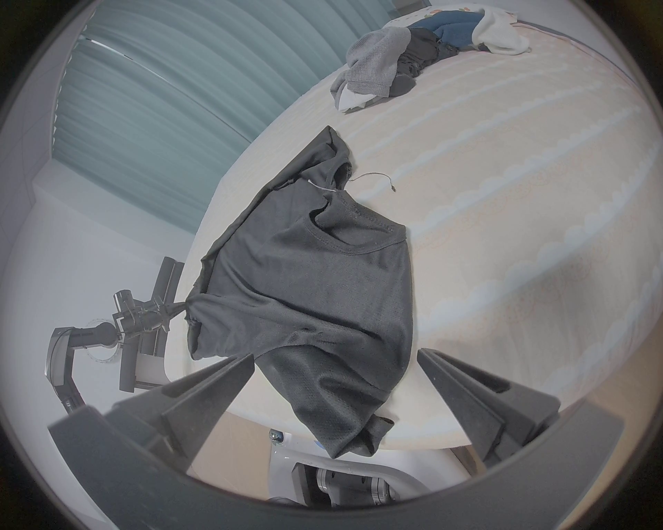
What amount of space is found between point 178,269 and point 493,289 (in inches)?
108.05

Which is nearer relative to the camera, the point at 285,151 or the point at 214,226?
the point at 285,151

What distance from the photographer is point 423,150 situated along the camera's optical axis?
168 mm

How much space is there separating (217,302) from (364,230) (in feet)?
0.997

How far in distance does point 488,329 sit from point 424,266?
66 millimetres

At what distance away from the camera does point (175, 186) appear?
149.6 centimetres

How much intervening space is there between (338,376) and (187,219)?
272.1 cm

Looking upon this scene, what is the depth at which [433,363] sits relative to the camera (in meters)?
0.071

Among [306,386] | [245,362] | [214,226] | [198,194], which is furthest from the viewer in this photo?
[198,194]

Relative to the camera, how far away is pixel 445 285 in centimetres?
11.7

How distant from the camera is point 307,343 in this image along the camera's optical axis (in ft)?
0.501

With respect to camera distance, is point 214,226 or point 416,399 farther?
point 214,226

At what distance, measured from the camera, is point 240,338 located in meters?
0.233

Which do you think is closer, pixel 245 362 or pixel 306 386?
pixel 245 362

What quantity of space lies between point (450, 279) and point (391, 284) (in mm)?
46

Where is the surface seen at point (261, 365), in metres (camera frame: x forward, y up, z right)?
(0.172, -0.109, -0.076)

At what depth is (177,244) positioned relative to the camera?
1.950 metres

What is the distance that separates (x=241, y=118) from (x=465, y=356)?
1.822 meters

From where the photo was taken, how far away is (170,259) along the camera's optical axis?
1.824 metres

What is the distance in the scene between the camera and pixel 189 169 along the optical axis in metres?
1.381

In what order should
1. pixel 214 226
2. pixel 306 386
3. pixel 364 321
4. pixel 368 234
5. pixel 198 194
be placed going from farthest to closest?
pixel 198 194 > pixel 214 226 > pixel 368 234 > pixel 364 321 > pixel 306 386

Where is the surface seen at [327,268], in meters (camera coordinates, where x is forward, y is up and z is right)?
(0.188, -0.004, -0.003)

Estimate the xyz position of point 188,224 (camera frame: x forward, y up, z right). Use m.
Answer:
(2.018, 0.554, -1.938)
